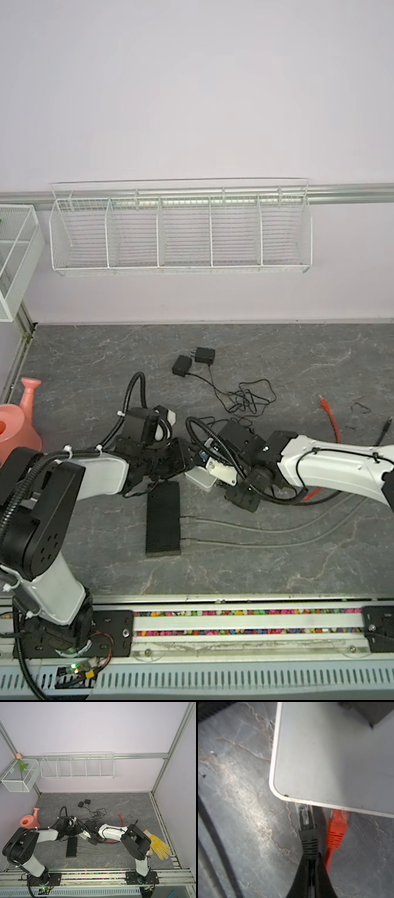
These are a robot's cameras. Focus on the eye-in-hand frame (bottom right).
<question>Quick one: depth of the orange plug seen at (337, 831), in millimetres?</question>
<answer>about 83 millimetres</answer>
<question>Quick one: depth of pixel (359, 784), in millimetres?</question>
<answer>about 71 millimetres</answer>
<question>Quick one: depth of the white switch seen at (355, 761), in millimetres?</question>
<answer>about 68 millimetres</answer>
<question>Quick one: depth of pixel (338, 798), in millimetres?</question>
<answer>about 74 millimetres</answer>
<question>Quick one: depth of pixel (326, 815), in millimetres?</question>
<answer>about 94 millimetres</answer>
